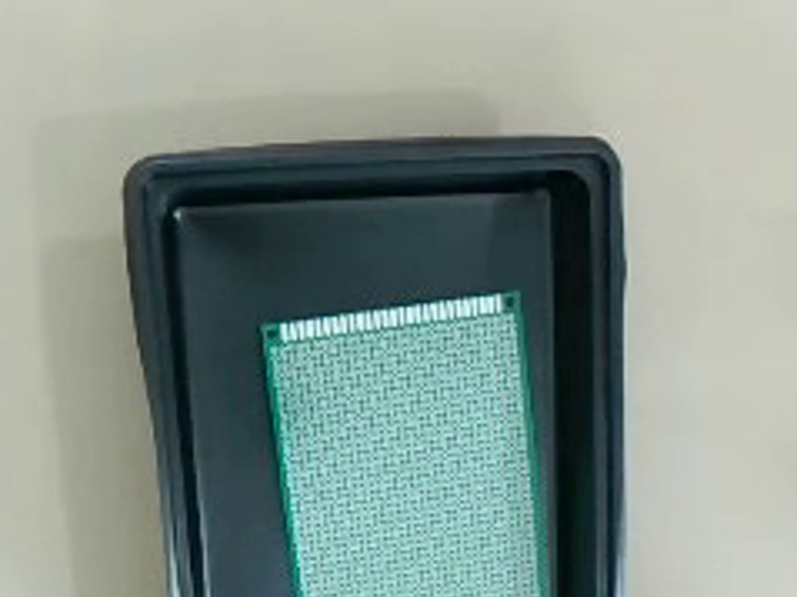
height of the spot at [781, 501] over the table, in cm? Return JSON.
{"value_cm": 0.0}

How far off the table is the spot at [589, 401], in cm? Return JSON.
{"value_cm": 2.7}

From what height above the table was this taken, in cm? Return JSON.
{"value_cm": 35.0}

